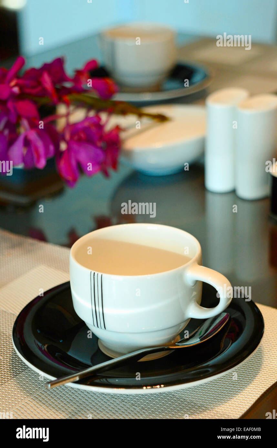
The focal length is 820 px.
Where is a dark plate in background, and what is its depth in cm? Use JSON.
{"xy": [168, 84], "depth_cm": 101.1}
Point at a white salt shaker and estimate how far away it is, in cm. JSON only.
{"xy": [221, 138], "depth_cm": 73.9}
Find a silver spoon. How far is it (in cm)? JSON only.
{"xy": [139, 354], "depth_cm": 50.2}
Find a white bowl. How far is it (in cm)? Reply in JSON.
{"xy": [165, 140], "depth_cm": 77.8}
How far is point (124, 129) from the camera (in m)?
0.801
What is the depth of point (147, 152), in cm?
76.5
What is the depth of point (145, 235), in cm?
54.6
